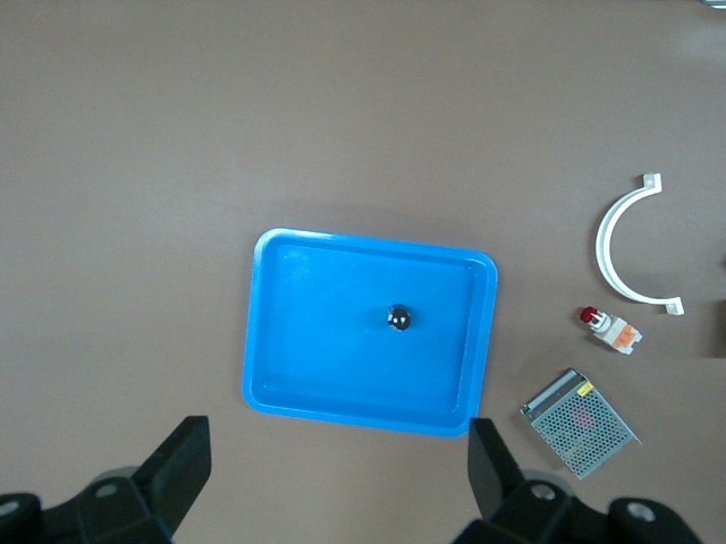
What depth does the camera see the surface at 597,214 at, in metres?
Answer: Around 0.615 m.
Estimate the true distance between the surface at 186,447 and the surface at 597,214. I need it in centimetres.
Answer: ~62.9 cm
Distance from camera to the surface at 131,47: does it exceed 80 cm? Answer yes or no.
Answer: No
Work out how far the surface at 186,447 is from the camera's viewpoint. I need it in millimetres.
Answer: Maybe 132 mm.
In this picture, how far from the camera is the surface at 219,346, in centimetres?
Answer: About 64.6 cm from the camera.
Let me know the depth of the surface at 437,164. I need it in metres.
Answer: About 0.616 m.
